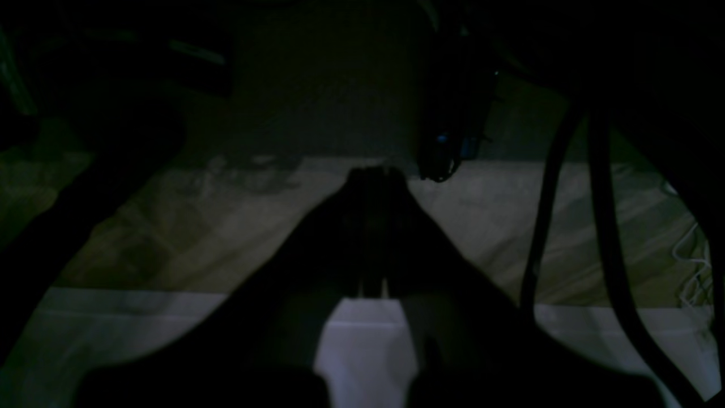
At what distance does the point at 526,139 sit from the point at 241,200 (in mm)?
656

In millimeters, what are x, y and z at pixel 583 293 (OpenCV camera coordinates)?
(685, 275, 974)

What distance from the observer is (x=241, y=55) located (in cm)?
53.5

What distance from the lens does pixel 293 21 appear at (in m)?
0.499

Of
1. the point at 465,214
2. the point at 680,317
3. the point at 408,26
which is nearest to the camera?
the point at 408,26

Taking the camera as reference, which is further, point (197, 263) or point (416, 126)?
point (197, 263)

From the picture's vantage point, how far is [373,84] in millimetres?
561

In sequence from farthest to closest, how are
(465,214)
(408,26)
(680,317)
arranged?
(680,317) → (465,214) → (408,26)

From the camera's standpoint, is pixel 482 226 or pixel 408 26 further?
pixel 482 226

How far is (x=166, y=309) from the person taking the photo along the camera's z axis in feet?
3.137

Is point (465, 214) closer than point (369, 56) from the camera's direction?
No

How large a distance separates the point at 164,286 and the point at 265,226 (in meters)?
0.490

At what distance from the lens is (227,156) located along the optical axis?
0.668m

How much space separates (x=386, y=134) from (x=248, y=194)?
0.364m

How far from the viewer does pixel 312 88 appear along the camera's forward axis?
57.0 centimetres

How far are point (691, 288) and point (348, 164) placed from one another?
1.177 metres

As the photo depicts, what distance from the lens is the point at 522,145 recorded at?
2.090 ft

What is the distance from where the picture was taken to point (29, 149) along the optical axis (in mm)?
671

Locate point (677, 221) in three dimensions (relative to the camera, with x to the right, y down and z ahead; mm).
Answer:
(814, 38, 798)

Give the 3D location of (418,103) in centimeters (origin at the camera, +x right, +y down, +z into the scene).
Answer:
(9.5, -19.6, 58.3)

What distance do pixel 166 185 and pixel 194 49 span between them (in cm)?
37.1

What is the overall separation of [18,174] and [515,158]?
3.771 feet

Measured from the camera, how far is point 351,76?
553 mm
